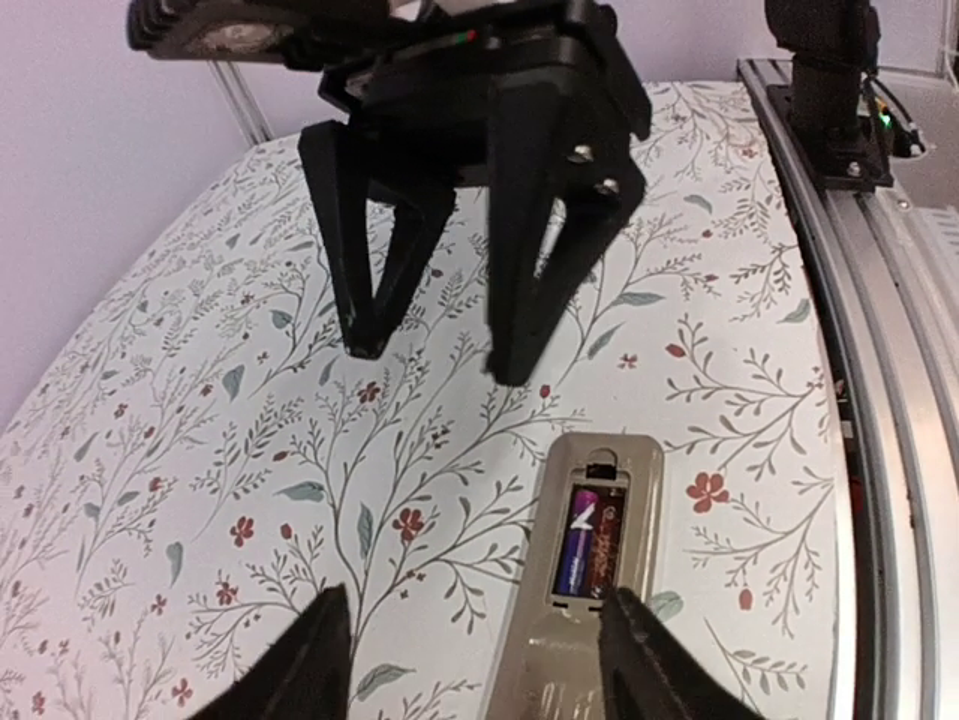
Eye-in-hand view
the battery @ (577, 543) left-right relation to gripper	Right
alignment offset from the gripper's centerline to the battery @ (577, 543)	Right by 3.7 cm and down by 5.1 cm
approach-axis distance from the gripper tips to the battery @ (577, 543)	6.7 cm
